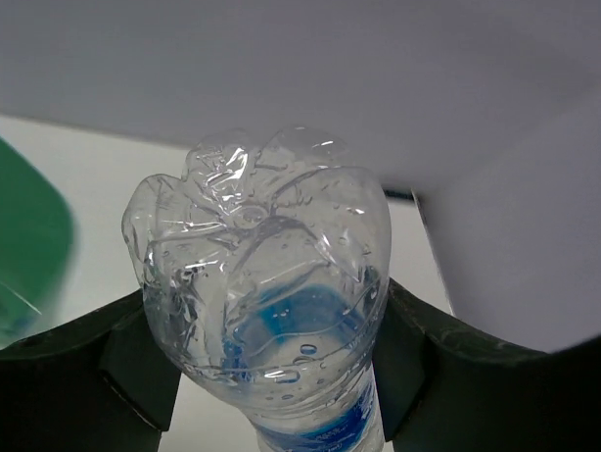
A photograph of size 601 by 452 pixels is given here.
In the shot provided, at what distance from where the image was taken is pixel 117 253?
0.50 meters

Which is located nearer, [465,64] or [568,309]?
[465,64]

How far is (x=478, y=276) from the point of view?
0.81 m

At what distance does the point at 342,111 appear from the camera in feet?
1.89

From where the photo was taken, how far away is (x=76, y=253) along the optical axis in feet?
1.55

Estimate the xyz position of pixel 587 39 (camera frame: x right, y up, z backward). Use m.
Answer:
(0.388, 0.251, -0.526)

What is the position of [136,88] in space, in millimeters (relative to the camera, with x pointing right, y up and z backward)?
(-206, 172, -479)

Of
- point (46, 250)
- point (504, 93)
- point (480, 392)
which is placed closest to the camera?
point (480, 392)

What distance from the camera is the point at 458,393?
0.06 m

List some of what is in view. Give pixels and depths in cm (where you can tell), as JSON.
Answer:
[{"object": "bin", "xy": [22, 248], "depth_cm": 31.5}, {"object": "bottle", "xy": [266, 298]}]

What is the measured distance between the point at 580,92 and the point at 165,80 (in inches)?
25.08

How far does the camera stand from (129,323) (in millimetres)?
88

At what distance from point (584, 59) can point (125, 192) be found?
68.3cm

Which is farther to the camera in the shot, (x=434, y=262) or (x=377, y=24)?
(x=434, y=262)

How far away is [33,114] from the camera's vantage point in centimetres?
48.8

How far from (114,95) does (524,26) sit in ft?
1.73

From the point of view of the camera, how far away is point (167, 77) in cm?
47.2
